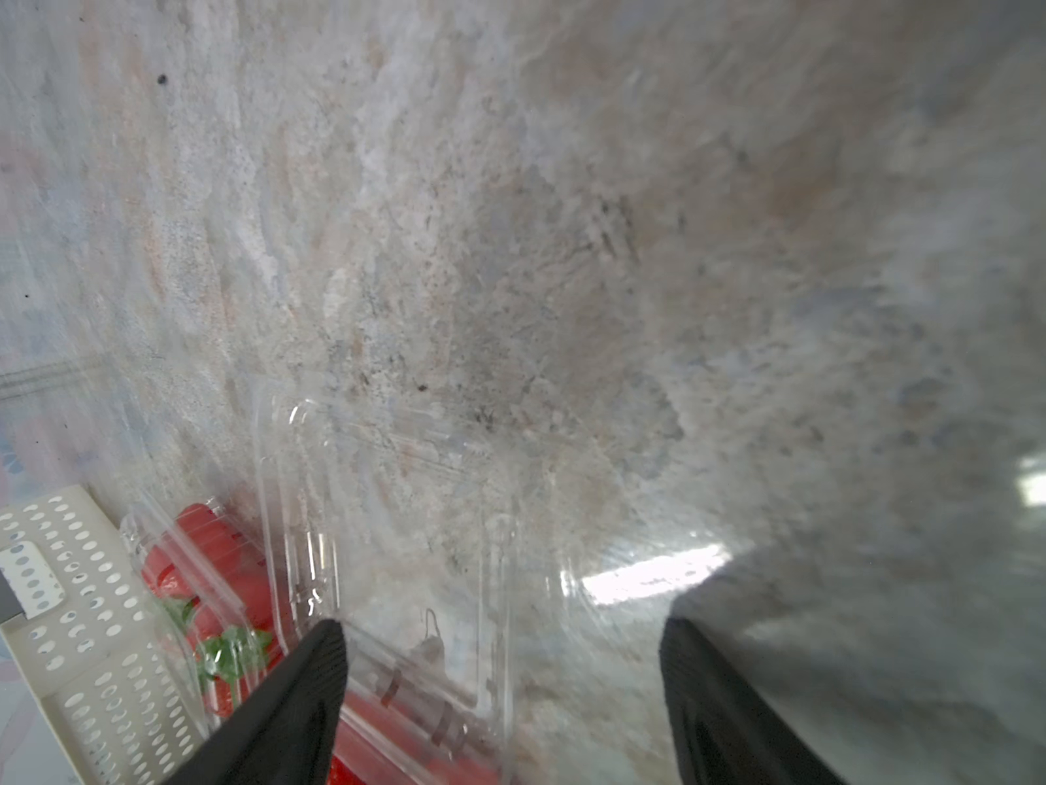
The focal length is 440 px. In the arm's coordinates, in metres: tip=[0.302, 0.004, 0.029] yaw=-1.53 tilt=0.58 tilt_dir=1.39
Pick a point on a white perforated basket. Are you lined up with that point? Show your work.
White perforated basket: at (83, 636)
Going straight down, the gripper lands at: (558, 582)
Offset right in the picture ≈ -0.341 m
Offset up in the picture ≈ -0.176 m
Picture right, in the arm's axes = (cos(yaw), sin(yaw)) = (cos(-1.53), sin(-1.53)) = (0.041, -0.999)
Picture up, in the arm's axes = (-sin(yaw), cos(yaw)) = (0.999, 0.041)
Move = offset right × picture right + offset up × picture up = -0.341 × (0.041, -0.999) + (-0.176) × (0.999, 0.041) = (-0.190, 0.333) m
Goal = tip + move = (0.302, 0.004) + (-0.190, 0.333) = (0.112, 0.337) m
Distance to move = √((-0.190)² + 0.333²) = 0.383 m
Lined up (within 0.02 m)? 0.383 ≥ 0.02, so no
